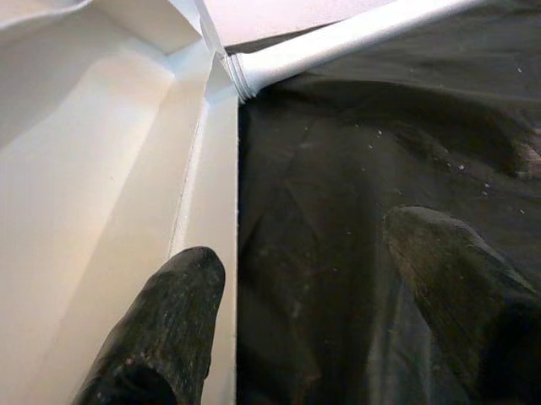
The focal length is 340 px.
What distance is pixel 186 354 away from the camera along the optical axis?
0.07 metres

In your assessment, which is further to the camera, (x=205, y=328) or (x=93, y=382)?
(x=205, y=328)

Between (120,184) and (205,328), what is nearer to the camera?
(205,328)

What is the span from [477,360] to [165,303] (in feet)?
0.20

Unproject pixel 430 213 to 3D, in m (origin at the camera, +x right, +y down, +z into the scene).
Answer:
(0.042, 0.004, 0.090)

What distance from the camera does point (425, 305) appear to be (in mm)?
83

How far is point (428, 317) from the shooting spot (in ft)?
0.27

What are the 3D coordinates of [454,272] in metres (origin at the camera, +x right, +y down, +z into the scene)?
(0.038, 0.015, 0.070)

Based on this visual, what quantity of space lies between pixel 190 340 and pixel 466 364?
0.06 meters

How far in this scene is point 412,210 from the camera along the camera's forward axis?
0.309 feet

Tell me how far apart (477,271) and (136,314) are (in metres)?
0.07

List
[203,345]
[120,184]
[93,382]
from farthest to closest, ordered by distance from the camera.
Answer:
[120,184], [203,345], [93,382]

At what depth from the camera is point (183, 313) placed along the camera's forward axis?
70 mm

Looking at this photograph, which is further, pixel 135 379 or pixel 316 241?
pixel 316 241

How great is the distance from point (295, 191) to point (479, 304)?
19.7 centimetres

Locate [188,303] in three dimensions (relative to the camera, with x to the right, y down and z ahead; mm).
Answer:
(-17, 22, 73)

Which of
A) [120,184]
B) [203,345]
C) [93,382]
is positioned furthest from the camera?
[120,184]

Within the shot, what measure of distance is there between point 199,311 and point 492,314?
0.06 m

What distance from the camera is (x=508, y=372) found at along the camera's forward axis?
0.06 meters

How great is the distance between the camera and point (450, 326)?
7.3 cm

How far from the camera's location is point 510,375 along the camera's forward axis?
0.204 feet

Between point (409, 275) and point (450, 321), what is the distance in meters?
0.02

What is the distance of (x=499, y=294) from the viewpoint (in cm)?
6.1
